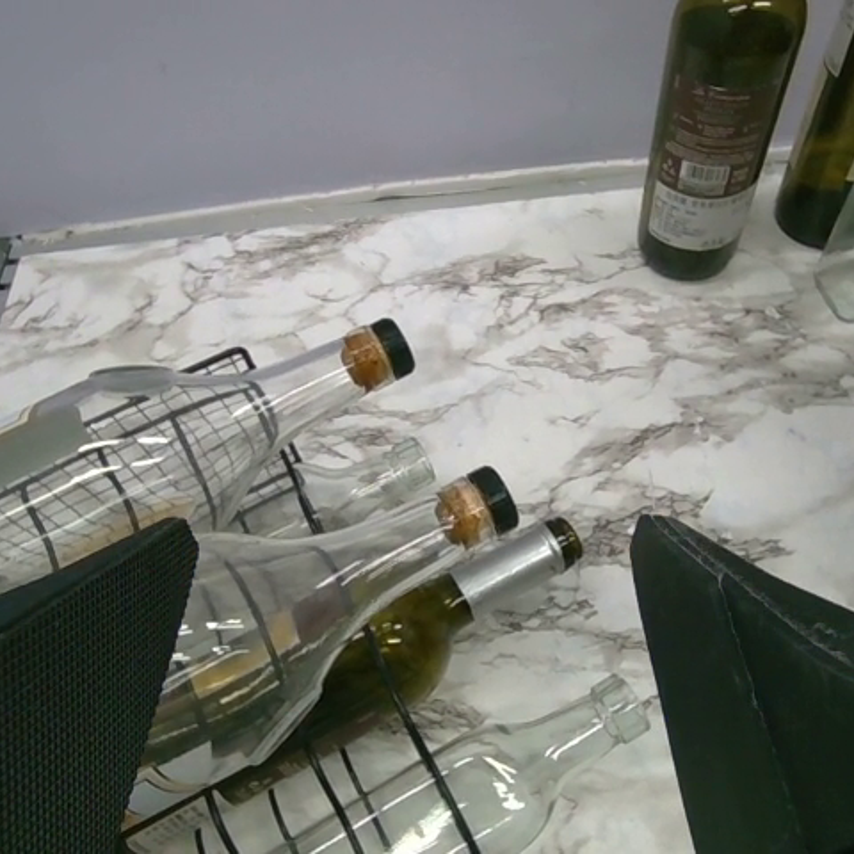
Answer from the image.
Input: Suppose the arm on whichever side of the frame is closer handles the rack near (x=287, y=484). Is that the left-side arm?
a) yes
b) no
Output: a) yes
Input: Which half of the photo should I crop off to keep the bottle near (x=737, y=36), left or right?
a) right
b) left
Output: b) left
